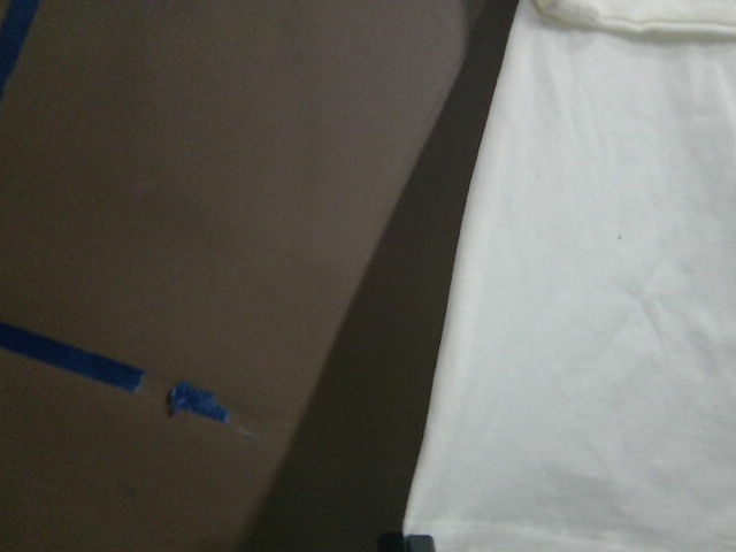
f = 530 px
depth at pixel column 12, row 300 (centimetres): 21
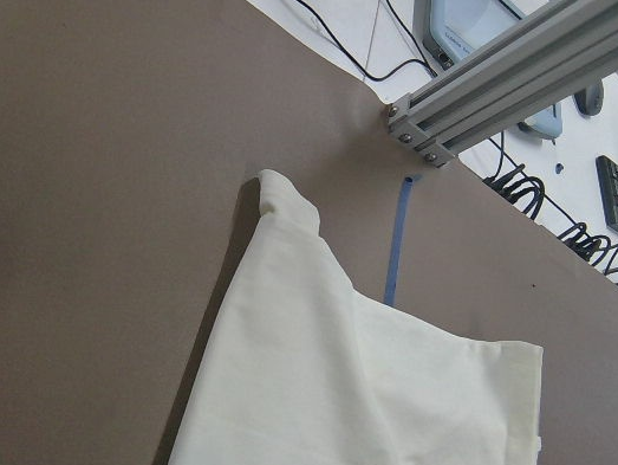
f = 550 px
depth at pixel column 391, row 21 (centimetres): 74
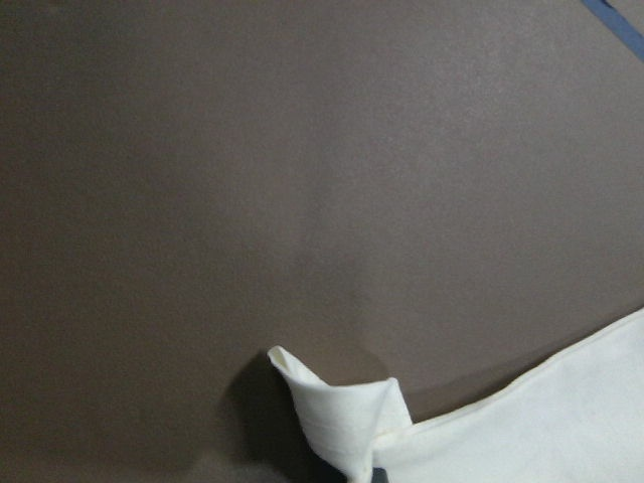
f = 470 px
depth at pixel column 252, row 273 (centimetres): 16
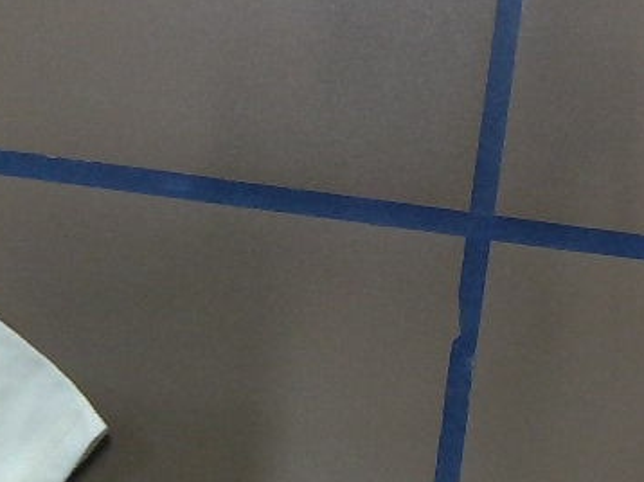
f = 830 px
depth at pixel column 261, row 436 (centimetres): 33
